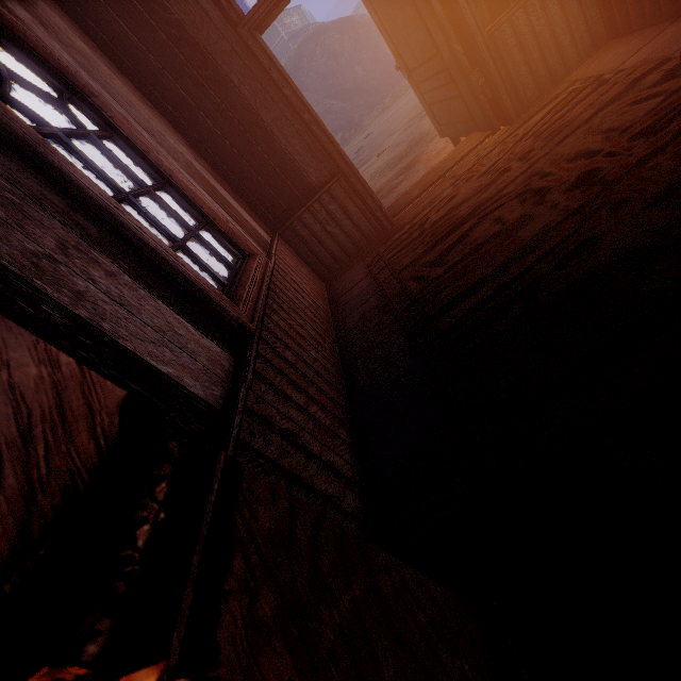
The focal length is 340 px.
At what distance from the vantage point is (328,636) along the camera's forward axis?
1.56ft

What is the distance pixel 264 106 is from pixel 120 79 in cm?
123

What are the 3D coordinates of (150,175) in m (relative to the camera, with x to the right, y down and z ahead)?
(-1.25, -1.09, 2.24)

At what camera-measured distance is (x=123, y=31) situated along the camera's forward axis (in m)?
2.97

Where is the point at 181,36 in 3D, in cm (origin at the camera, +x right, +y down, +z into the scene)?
(-142, -270, 303)

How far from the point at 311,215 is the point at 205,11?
1.90 m

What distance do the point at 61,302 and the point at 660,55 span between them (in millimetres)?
4128

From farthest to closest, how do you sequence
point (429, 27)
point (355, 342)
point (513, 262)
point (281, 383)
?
point (429, 27) → point (355, 342) → point (513, 262) → point (281, 383)

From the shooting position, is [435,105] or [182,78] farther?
[435,105]

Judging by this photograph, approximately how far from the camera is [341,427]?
1.97 metres

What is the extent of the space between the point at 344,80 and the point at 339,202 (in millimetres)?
33422

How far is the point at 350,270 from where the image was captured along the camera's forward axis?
13.1 ft

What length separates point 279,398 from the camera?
63.5 inches

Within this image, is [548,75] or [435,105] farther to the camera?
[435,105]

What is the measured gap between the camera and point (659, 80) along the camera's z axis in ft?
7.54

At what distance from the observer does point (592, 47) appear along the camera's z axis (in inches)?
133

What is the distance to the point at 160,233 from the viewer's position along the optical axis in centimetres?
188

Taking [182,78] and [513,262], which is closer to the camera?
[513,262]

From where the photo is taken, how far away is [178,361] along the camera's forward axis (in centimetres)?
127

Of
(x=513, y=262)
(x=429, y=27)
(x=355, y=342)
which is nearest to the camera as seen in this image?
(x=513, y=262)

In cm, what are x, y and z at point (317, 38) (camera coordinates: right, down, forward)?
(-209, -2760, 3116)

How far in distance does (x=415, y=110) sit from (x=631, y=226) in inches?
620

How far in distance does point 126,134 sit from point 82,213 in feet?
3.72
